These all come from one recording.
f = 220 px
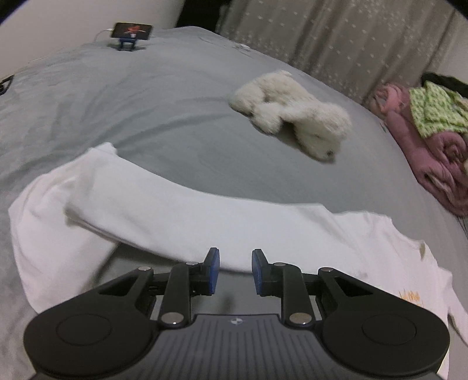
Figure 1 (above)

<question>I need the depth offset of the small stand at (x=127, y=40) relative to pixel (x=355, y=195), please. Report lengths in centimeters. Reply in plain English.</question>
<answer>The small stand at (x=127, y=40) is 17.5 centimeters farther back.</answer>
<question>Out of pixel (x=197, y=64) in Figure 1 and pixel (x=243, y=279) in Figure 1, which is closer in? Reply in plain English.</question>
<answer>Going with pixel (x=243, y=279) in Figure 1.</answer>
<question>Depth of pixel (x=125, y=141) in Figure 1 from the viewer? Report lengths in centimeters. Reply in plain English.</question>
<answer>Its depth is about 28.0 centimeters.</answer>
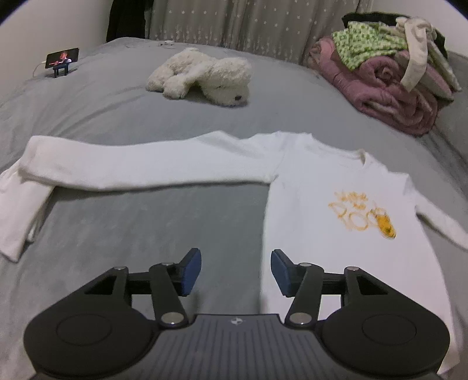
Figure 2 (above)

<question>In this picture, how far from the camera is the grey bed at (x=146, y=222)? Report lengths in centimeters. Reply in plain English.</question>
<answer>22.8 centimeters or so.</answer>
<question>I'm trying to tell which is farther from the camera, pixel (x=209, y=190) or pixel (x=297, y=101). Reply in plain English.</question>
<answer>Pixel (x=297, y=101) sits farther back.</answer>
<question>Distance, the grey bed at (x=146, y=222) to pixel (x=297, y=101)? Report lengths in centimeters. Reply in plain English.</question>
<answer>roughly 59.5 centimeters</answer>
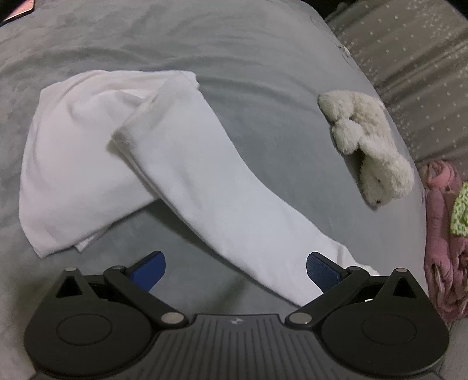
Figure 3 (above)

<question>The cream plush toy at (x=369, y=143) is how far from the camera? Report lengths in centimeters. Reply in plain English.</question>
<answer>I'd estimate 34.4 centimeters.</answer>
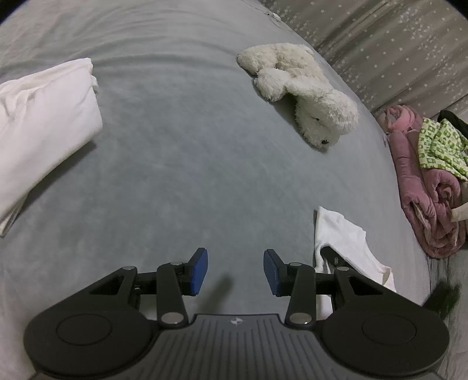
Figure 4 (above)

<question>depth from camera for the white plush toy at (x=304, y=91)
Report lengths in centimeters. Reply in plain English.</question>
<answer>Maybe 33.1 centimeters.</answer>
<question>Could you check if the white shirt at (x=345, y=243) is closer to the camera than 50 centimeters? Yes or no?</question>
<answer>yes</answer>
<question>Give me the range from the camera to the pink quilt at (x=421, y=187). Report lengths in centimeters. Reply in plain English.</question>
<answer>The pink quilt at (x=421, y=187) sits about 66.8 centimeters away.</answer>
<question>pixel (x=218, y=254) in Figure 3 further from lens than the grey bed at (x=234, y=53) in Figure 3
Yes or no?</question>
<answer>no</answer>
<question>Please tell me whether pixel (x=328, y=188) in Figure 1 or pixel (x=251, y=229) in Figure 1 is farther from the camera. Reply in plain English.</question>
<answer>Farther: pixel (x=328, y=188) in Figure 1</answer>
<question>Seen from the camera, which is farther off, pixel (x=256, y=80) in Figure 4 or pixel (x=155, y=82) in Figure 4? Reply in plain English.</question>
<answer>My answer is pixel (x=256, y=80) in Figure 4.</answer>
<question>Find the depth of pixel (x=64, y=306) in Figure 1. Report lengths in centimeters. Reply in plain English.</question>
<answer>Its depth is about 5.1 centimeters.</answer>
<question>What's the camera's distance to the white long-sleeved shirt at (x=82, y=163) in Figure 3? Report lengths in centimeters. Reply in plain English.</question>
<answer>11.7 centimeters from the camera.</answer>
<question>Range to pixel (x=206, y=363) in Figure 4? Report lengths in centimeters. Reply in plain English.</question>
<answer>It's about 4.2 centimeters away.</answer>
